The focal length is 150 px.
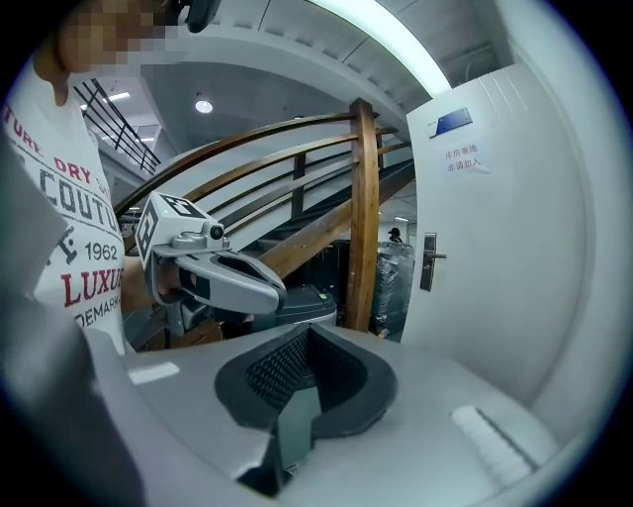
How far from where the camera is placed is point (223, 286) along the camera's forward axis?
105 millimetres

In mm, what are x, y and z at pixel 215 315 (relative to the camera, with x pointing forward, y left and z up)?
(126, 102, -64)

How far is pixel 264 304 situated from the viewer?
10.9 cm

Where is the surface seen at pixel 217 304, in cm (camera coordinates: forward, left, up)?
(10.6, 8.2, -4.4)

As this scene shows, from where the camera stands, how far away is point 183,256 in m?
0.11

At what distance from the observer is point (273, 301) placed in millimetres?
110

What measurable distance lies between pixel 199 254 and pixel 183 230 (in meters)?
0.04

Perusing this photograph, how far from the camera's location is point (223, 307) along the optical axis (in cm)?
10.6

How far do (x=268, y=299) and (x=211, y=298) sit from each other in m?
0.05

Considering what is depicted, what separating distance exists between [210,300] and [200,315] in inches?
1.44

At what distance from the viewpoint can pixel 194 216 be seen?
14.8 centimetres

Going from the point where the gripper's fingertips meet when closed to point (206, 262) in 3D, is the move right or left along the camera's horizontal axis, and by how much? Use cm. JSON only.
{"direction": "left", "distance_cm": 9.4}

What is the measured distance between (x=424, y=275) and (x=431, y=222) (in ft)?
0.41

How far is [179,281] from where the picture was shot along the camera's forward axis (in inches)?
4.50

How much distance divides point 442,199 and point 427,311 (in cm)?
25.1

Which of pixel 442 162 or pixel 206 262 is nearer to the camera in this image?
pixel 206 262

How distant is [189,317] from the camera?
11.1 cm

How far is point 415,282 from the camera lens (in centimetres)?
31.8

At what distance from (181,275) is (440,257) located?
1.392 feet

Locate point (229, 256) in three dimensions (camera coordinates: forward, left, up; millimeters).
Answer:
(149, 94, -6)

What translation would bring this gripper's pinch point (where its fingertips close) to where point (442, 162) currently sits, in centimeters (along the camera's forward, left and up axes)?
(14.4, -29.4, 25.6)
